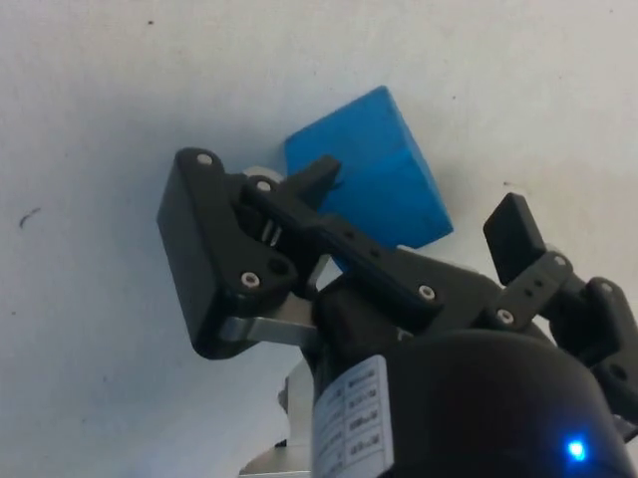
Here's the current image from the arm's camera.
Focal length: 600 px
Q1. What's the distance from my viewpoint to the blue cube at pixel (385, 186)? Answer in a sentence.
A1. The distance between the lens and the blue cube at pixel (385, 186) is 0.219 meters.

